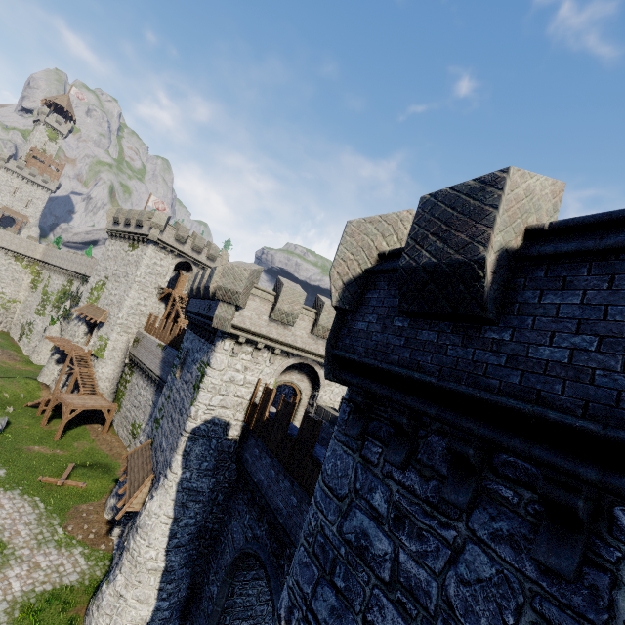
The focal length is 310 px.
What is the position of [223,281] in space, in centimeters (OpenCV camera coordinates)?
(-417, -144, 1459)

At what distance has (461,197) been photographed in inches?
160

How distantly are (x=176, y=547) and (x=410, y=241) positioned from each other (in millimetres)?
16672

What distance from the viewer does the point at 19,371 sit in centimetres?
3947

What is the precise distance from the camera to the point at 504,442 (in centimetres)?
322

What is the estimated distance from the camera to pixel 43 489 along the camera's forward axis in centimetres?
2083

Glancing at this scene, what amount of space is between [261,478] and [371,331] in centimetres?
1043

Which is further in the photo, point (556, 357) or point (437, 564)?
point (437, 564)

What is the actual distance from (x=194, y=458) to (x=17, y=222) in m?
95.7

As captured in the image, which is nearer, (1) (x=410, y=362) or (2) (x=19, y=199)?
(1) (x=410, y=362)

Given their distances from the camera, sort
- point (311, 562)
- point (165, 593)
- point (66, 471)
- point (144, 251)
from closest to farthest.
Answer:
point (311, 562) < point (165, 593) < point (66, 471) < point (144, 251)

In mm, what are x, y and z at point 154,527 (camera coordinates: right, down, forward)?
(-6912, 9437, 13695)

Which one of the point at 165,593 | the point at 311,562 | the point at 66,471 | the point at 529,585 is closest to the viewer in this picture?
the point at 529,585

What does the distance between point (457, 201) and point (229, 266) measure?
39.7 feet

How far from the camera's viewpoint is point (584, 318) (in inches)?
117

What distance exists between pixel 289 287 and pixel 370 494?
11586mm

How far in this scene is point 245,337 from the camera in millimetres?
15164

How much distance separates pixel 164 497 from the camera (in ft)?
46.1

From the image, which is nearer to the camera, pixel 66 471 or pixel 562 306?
pixel 562 306

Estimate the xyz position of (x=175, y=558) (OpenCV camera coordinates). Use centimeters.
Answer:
(-611, 1094, 1392)

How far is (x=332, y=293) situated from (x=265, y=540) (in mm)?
11156

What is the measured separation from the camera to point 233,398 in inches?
608

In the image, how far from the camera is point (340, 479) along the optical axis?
5473mm
